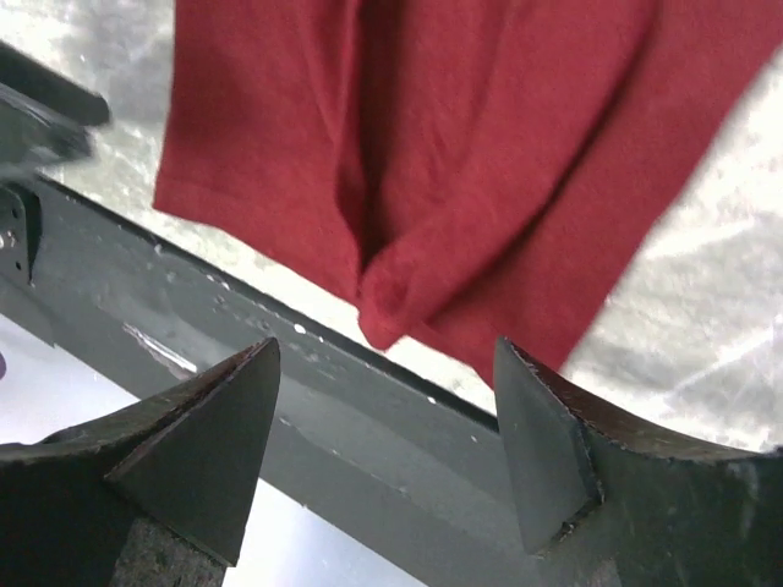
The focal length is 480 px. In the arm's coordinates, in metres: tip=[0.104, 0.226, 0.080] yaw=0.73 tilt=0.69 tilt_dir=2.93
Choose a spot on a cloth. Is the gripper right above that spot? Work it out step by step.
Cloth: pixel (460, 164)
Spot straight below the gripper: (432, 310)
Gap right in the image ≈ 0.000 m
Gap up in the image ≈ 0.051 m
Image right, in the arm's axes = (cos(yaw), sin(yaw)) = (cos(0.73), sin(0.73)) = (0.745, 0.667)
Image up, in the arm's axes = (-sin(yaw), cos(yaw)) = (-0.667, 0.745)
Move = gap right × image right + gap up × image up = 0.000 × (0.745, 0.667) + 0.051 × (-0.667, 0.745) = (-0.034, 0.038) m
Target = tip + move = (0.104, 0.226) + (-0.034, 0.038) = (0.070, 0.264) m
Length of the move = √((-0.034)² + 0.038²) = 0.051 m
Lined up (within 0.02 m)? 0.051 ≥ 0.02, so no
